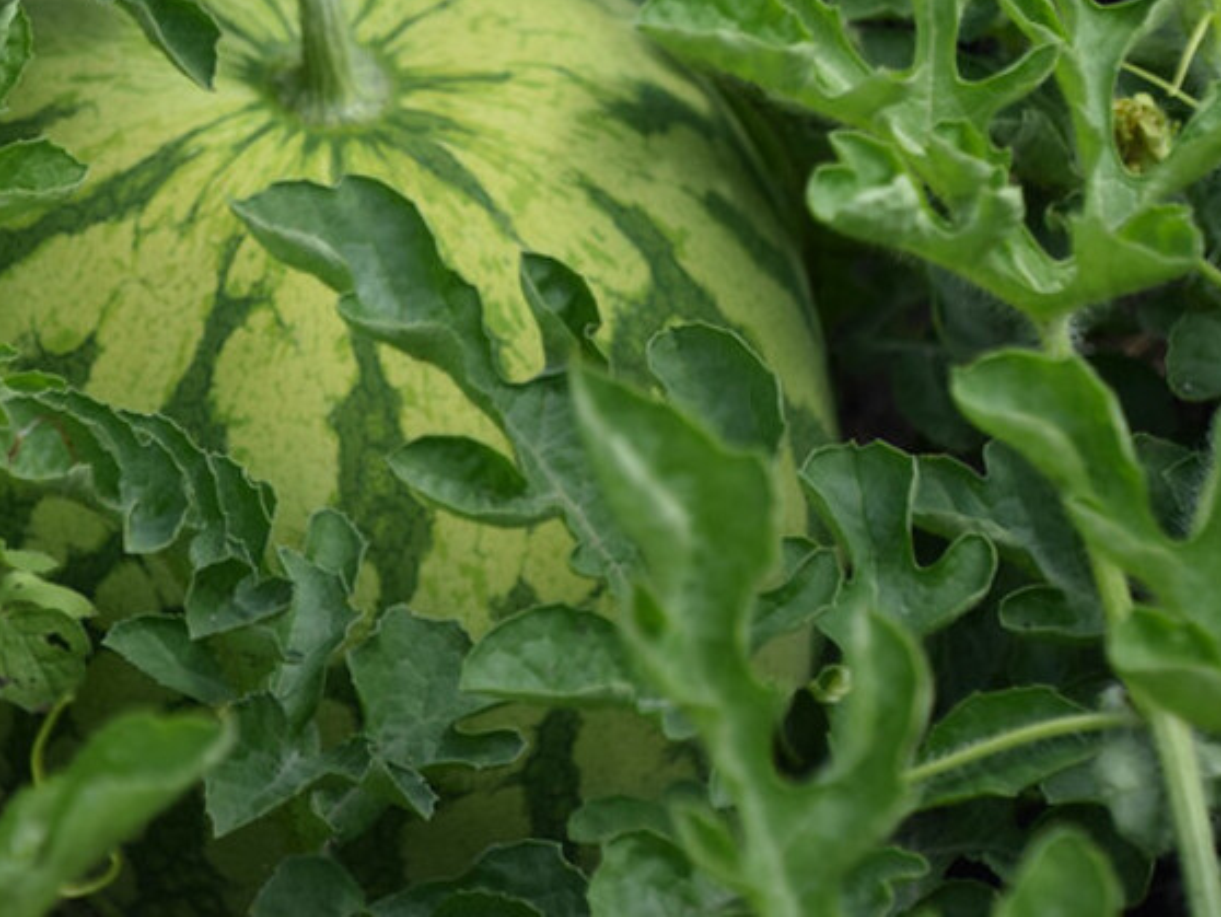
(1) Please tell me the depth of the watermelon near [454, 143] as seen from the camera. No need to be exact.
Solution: 79 centimetres
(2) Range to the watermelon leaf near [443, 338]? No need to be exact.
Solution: 66 centimetres
